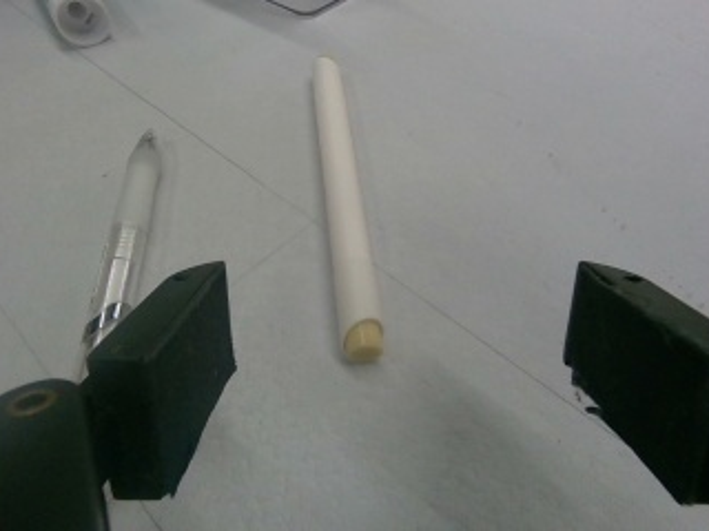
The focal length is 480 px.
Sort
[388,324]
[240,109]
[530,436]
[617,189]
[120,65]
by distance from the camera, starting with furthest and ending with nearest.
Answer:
[120,65] > [240,109] > [617,189] > [388,324] > [530,436]

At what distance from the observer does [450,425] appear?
0.128 metres

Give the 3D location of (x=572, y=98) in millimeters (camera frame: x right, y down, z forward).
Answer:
(97, -75, 213)

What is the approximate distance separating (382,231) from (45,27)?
23.0 cm

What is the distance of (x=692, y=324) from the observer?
0.230ft

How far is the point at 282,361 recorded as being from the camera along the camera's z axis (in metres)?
0.140

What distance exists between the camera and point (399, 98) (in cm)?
21.4

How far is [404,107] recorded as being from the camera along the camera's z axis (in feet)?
0.691

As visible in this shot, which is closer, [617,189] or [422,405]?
[422,405]

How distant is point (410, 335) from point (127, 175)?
12.6 centimetres

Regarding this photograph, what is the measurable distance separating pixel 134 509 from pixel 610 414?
110mm

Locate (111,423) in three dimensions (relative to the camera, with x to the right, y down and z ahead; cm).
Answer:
(-3.2, 2.1, 6.4)

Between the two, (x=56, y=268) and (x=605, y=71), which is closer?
(x=56, y=268)

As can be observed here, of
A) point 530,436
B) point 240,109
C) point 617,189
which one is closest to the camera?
point 530,436

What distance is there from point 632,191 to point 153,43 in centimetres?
23.5

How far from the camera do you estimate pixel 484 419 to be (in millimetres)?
129

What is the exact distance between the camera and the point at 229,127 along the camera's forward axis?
0.204 metres

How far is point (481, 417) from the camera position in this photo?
0.130 meters

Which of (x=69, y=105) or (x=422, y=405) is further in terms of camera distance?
(x=69, y=105)

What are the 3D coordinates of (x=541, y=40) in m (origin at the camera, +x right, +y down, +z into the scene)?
(0.095, -0.114, 0.242)

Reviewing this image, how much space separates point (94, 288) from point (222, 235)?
0.145 ft

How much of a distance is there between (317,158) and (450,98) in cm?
6.9

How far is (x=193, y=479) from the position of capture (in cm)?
12.1
